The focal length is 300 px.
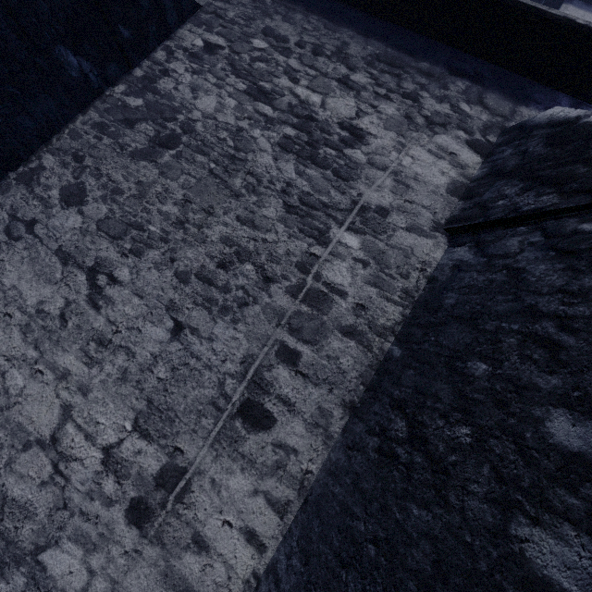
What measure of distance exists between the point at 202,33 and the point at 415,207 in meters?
3.11

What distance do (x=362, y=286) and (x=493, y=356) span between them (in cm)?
106

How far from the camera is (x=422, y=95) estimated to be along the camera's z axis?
9.97ft

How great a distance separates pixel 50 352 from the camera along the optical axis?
2.30 m

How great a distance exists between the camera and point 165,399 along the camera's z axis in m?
2.19

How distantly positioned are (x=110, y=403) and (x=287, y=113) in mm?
3038

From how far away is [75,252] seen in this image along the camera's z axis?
2.55 m

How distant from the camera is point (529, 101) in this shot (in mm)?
3006

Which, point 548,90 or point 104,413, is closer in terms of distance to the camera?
point 104,413

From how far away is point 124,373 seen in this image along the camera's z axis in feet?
7.37

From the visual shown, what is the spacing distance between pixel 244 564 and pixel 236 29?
4.97 m

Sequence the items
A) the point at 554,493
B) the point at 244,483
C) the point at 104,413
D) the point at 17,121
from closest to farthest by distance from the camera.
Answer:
1. the point at 554,493
2. the point at 244,483
3. the point at 104,413
4. the point at 17,121

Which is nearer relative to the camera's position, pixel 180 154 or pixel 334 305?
pixel 334 305

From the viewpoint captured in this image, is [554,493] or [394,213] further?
[394,213]

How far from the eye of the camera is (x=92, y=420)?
7.06ft

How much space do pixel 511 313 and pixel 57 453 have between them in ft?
10.2

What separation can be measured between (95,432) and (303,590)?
169 cm

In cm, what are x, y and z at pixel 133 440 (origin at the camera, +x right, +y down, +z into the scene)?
(-116, 103, 211)

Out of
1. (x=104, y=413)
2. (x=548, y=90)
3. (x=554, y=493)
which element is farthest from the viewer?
(x=548, y=90)

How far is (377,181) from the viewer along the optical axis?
2734 mm

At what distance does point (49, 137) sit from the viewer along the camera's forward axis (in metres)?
2.90

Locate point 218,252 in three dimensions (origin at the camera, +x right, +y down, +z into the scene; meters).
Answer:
(-0.66, -0.37, 2.54)

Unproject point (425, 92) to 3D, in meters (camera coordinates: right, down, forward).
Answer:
(1.33, -2.09, 3.05)
